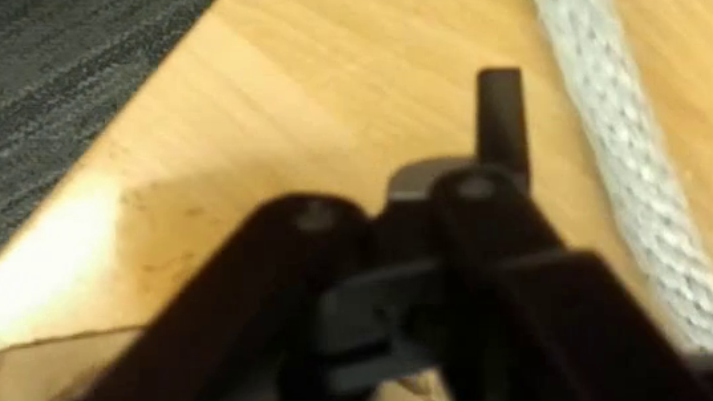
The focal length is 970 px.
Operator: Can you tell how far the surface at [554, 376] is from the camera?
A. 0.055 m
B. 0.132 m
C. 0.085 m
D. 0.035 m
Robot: C
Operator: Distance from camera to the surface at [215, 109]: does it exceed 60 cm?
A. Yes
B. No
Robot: B
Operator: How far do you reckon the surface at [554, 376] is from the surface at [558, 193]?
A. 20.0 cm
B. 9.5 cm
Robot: A
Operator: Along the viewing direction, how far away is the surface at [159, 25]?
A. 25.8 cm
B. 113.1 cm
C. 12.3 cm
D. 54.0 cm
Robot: B
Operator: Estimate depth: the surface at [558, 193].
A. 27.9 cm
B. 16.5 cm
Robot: A
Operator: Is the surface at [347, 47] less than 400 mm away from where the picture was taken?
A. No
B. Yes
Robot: B
